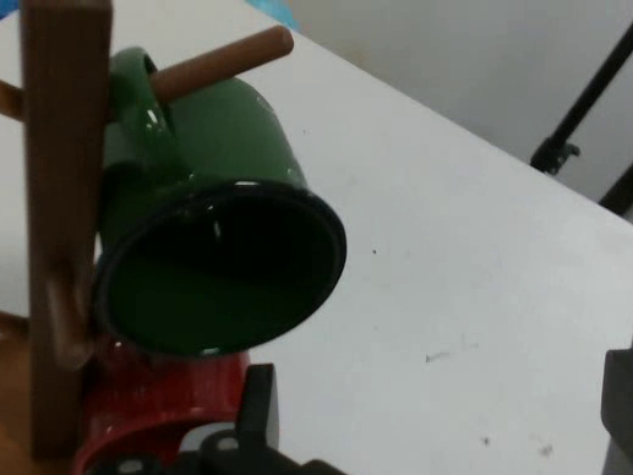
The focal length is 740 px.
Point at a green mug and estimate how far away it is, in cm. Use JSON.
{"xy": [223, 251], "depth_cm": 32.5}
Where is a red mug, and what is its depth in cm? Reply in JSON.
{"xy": [142, 403], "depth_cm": 35.2}
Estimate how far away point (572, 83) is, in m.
1.053
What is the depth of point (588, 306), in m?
0.654
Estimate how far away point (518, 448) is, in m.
0.548
